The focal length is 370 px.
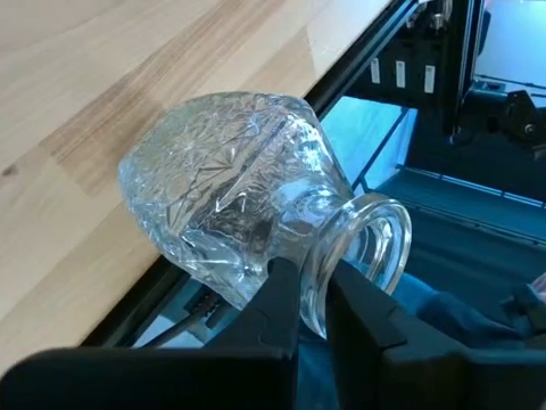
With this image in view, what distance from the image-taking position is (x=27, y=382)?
0.036 meters

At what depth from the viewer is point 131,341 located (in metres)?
0.207

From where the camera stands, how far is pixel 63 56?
0.450ft

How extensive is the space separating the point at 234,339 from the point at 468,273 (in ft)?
8.224

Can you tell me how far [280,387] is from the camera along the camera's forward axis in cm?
3.6

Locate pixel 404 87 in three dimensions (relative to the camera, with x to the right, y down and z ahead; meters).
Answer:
(0.211, -0.189, 0.592)

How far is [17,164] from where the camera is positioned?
137 millimetres

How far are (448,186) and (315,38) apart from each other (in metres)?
2.848

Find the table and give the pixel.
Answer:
[42, 103]

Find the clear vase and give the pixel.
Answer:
(237, 187)

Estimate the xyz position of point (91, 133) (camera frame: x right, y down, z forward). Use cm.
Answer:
(-7.7, -3.0, 15.5)

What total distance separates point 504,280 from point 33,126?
249.6 centimetres

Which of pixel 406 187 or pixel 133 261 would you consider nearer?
pixel 133 261

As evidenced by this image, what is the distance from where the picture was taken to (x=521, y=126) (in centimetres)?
54.9

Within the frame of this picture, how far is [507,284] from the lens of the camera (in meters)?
2.098

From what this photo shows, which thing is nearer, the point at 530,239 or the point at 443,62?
the point at 443,62

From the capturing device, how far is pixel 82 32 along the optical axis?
140 mm

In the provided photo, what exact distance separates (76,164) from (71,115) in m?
0.020

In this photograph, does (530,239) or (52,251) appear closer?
(52,251)
